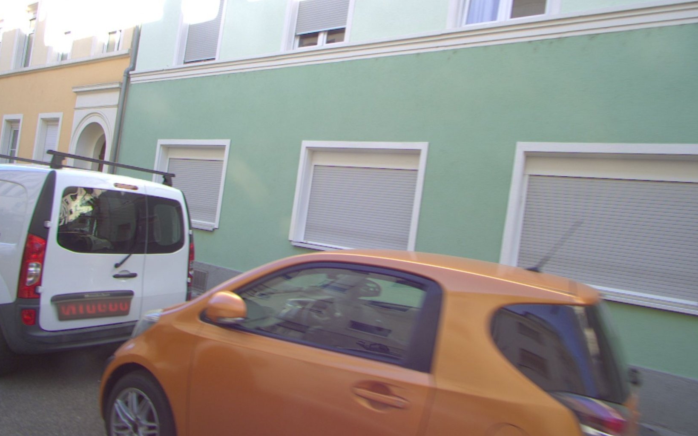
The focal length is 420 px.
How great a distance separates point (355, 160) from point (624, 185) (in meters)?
3.55

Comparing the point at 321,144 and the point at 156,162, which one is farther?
the point at 156,162

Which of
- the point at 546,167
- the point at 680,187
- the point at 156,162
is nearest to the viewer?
the point at 680,187

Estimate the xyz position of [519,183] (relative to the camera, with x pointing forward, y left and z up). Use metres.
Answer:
(5.27, -2.11, 0.41)

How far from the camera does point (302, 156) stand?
6.95 meters

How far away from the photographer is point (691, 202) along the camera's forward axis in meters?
4.57

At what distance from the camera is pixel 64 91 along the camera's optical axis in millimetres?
11211

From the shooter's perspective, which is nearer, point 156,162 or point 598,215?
point 598,215

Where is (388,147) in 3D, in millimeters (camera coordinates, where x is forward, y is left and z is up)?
(6159, -567, 974)

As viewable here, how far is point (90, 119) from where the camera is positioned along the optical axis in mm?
10384

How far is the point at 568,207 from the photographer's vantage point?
16.9 feet

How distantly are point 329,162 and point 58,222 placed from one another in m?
4.23

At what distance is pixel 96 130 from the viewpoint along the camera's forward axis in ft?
35.0

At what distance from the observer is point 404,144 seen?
19.9 feet

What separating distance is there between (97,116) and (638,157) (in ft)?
36.1

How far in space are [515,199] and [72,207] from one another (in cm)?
470

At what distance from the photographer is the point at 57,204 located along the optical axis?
11.1 ft

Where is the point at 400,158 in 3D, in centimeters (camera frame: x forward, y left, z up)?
(630, -75, 85)

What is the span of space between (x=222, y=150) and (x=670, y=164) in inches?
274

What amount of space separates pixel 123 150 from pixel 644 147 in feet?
32.1

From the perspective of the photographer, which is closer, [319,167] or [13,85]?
[319,167]

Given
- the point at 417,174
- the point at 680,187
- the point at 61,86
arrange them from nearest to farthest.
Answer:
the point at 680,187, the point at 417,174, the point at 61,86

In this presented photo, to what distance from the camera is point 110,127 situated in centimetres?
983
